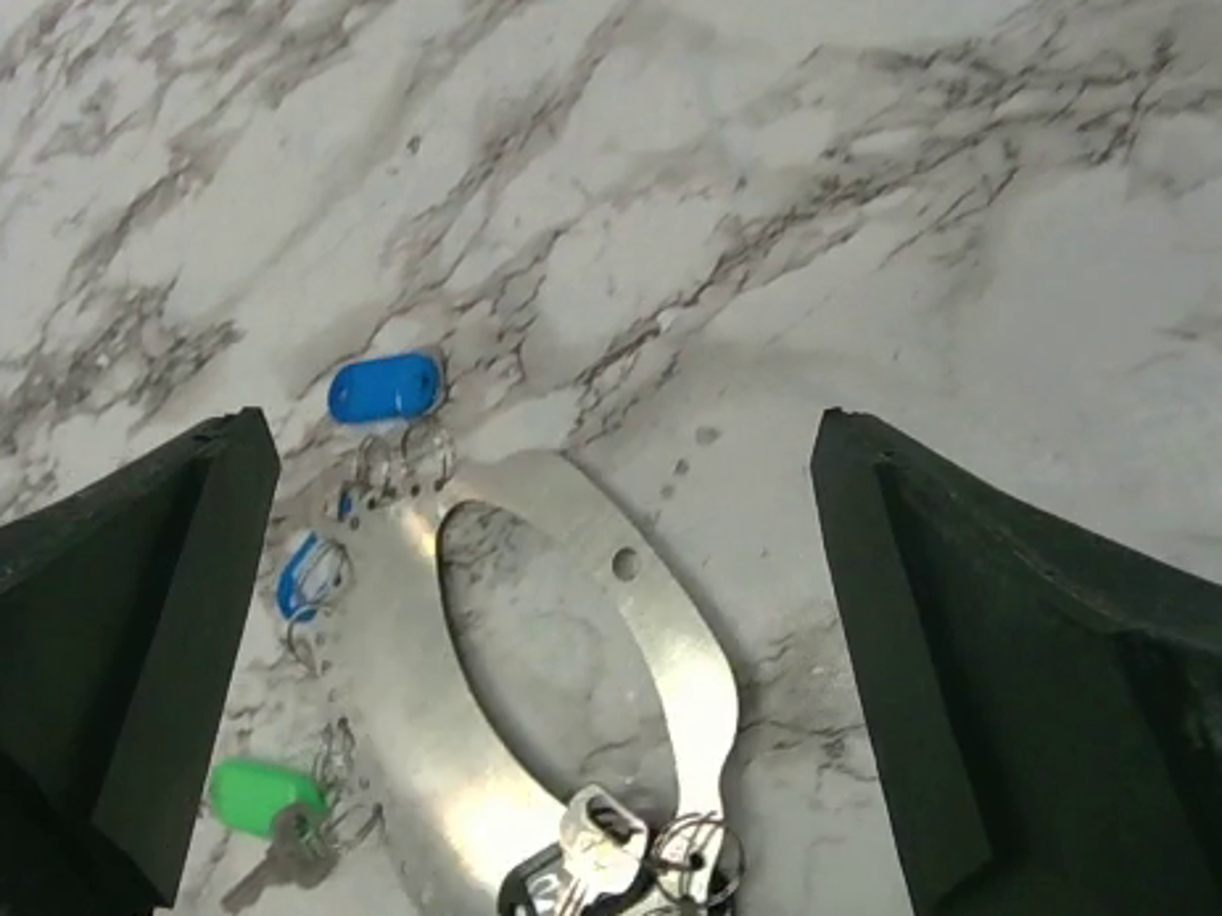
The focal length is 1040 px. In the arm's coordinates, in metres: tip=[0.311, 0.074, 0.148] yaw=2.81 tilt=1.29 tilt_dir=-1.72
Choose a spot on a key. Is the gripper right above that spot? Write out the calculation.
Key: at (603, 853)
Going straight down, the gripper lands at: (866, 551)
Error right in the picture ≈ -0.072 m
Error up in the picture ≈ -0.070 m
Picture right, in the arm's axes = (cos(yaw), sin(yaw)) = (cos(2.81), sin(2.81)) = (-0.946, 0.326)
Picture up, in the arm's axes = (-sin(yaw), cos(yaw)) = (-0.326, -0.946)
Move = error right × picture right + error up × picture up = -0.072 × (-0.946, 0.326) + (-0.070) × (-0.326, -0.946) = (0.091, 0.043) m
New position = tip + move = (0.311, 0.074) + (0.091, 0.043) = (0.402, 0.117) m
Length of the move = √(0.091² + 0.043²) = 0.101 m
Lined up (within 0.02 m)? 0.101 ≥ 0.02, so no
